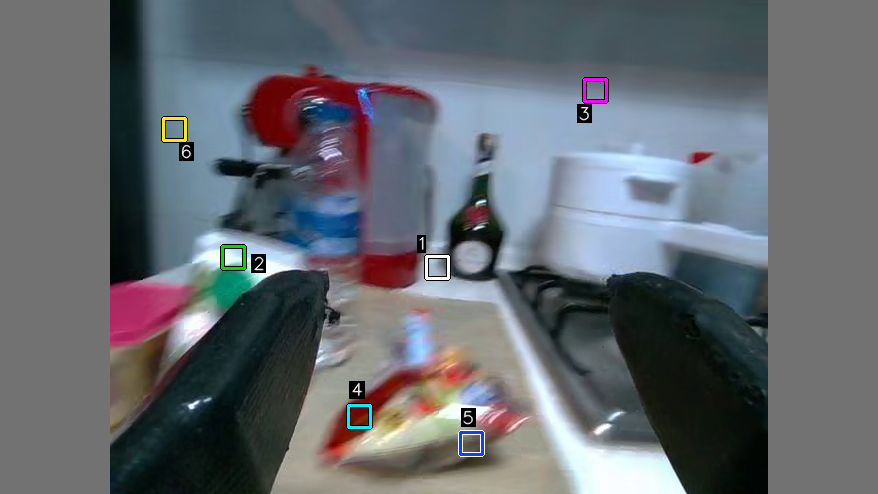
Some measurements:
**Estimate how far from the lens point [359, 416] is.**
21.2cm

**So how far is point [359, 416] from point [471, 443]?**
5.8cm

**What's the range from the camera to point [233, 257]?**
24.5cm

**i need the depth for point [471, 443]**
20.1cm

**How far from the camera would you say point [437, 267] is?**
67.8cm

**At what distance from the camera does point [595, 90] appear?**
79.2cm

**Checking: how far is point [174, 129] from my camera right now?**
81.0cm

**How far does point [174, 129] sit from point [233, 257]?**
72.5cm

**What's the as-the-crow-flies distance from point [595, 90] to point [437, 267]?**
45.9cm

